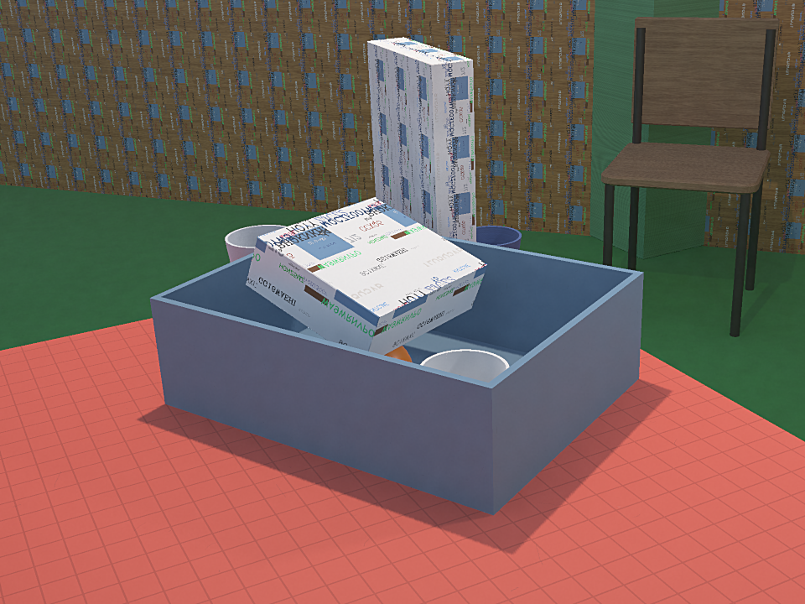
camera-nearest of the box located at column 424, row 134 and pixel column 391, row 352	pixel column 391, row 352
pixel column 571, row 408 compared to pixel column 199, row 189, nearer	pixel column 571, row 408
pixel column 267, row 385 camera range	102.1 cm
camera proximity pixel column 340, row 422 vs pixel column 649, row 273	pixel column 340, row 422
